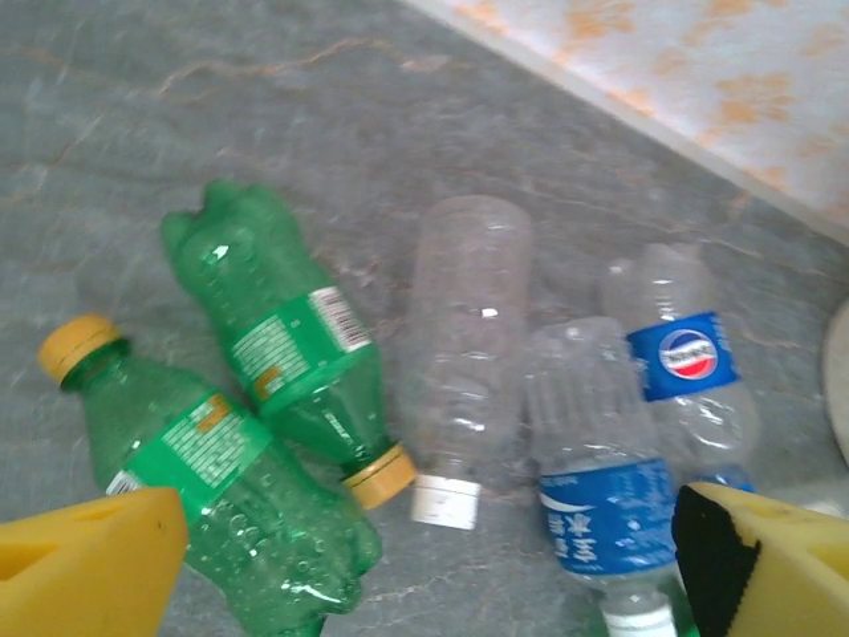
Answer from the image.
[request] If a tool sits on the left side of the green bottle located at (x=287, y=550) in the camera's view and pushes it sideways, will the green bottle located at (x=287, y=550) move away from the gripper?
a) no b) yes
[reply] a) no
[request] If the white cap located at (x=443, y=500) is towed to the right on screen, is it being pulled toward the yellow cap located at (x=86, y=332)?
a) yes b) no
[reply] b) no
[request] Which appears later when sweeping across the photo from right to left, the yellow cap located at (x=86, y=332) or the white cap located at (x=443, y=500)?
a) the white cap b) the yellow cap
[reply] b) the yellow cap
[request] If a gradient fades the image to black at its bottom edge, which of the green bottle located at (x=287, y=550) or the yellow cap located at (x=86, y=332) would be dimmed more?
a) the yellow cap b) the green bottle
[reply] b) the green bottle
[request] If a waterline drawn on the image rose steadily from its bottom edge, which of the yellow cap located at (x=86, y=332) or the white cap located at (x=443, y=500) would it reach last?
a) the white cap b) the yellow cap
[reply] b) the yellow cap
